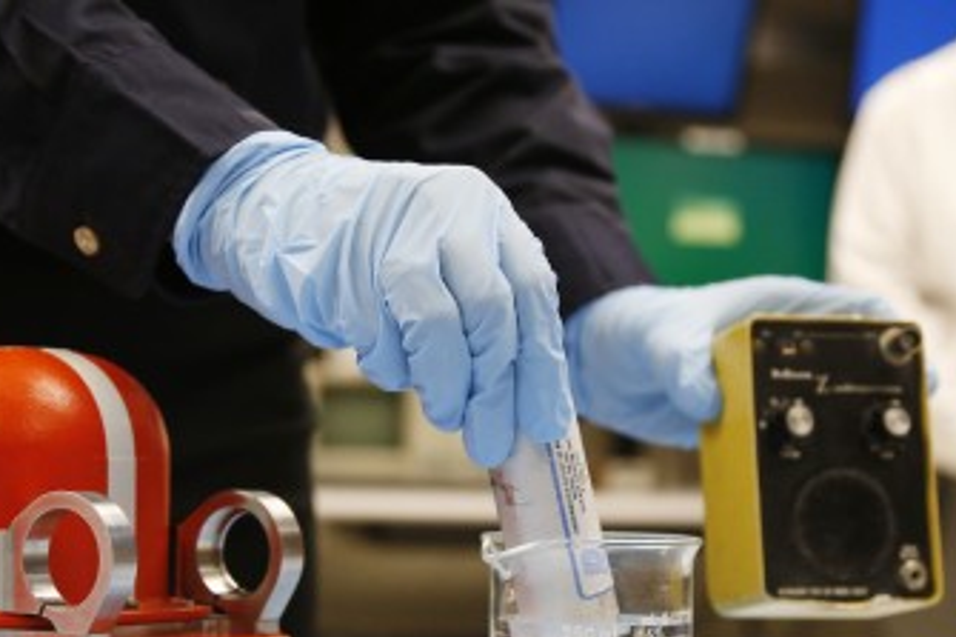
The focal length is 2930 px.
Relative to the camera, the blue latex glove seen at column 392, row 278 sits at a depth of 41 inches.
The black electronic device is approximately 4 inches in width.
